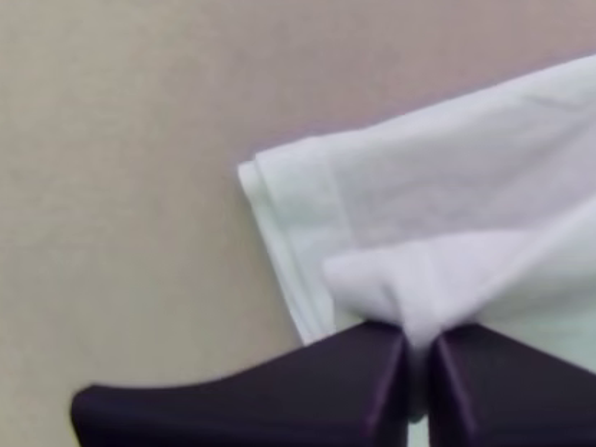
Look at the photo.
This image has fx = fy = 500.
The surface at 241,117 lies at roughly 17.6 cm from the camera.
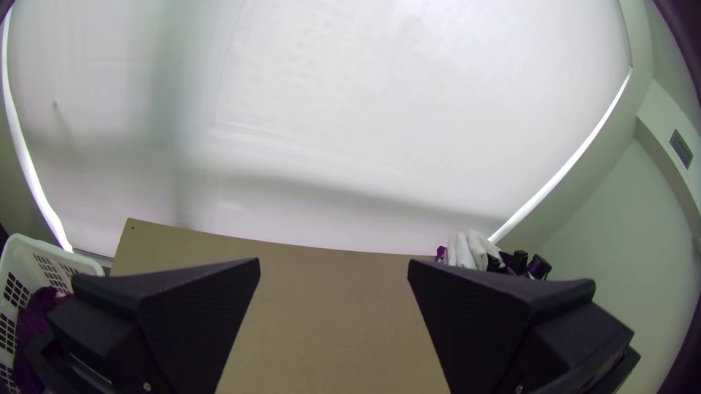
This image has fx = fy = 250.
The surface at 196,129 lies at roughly 40.6 cm from the camera.
